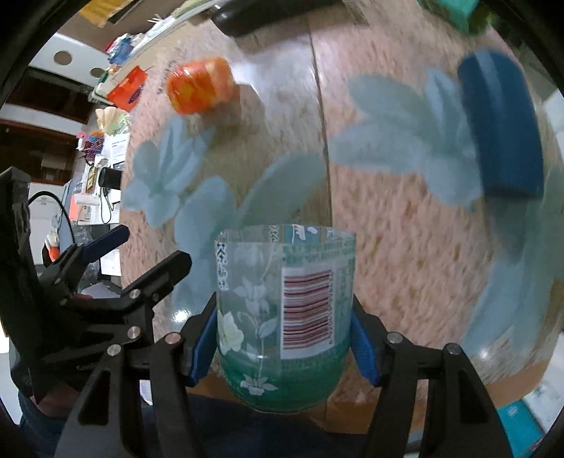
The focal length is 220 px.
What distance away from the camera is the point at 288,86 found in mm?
184

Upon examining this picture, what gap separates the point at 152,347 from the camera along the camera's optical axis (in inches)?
2.54

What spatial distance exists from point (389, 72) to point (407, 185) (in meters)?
0.12

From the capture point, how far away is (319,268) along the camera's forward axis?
2.74 inches

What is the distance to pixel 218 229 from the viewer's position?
212 millimetres

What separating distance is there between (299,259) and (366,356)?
0.05 m

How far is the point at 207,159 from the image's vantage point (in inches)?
8.54

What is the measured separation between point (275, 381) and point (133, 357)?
0.189 feet

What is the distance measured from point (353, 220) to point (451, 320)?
0.421 feet

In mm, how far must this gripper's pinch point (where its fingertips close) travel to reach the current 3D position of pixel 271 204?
93

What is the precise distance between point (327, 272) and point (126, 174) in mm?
373

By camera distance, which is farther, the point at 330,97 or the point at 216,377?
the point at 216,377

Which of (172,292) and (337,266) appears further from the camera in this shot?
(172,292)

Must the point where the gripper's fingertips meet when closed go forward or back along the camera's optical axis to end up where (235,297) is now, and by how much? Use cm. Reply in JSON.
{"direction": "back", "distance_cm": 5.8}

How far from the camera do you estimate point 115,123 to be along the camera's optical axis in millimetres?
690

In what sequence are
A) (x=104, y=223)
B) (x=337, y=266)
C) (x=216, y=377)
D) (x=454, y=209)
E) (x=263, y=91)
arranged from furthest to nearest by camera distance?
(x=104, y=223) > (x=216, y=377) > (x=263, y=91) > (x=454, y=209) > (x=337, y=266)

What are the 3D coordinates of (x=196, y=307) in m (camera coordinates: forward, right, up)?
(0.226, -0.100, -0.077)

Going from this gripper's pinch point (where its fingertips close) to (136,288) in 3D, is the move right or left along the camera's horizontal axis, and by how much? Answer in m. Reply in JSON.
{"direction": "left", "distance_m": 0.100}

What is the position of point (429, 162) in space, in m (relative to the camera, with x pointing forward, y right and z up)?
(0.143, 0.123, 0.065)

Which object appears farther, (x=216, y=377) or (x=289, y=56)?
(x=216, y=377)

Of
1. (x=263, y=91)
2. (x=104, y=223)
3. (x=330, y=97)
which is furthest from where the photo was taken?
(x=104, y=223)

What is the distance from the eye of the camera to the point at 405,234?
15.4cm

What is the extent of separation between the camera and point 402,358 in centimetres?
6.0

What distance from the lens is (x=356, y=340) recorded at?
0.275ft

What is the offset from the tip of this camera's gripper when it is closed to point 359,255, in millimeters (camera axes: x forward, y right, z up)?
(38, 60, 24)

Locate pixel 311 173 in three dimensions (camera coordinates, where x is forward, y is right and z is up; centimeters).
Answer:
(17.9, 2.3, 5.7)

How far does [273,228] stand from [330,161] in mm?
86
